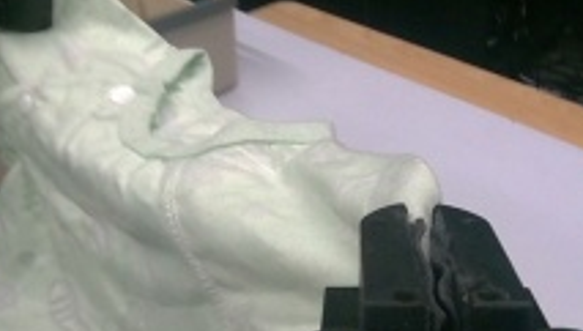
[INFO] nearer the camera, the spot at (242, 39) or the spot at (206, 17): the spot at (206, 17)
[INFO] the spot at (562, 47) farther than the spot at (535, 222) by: 159 centimeters
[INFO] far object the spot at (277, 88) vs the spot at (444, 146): the spot at (277, 88)
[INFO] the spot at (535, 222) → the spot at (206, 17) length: 31 centimeters
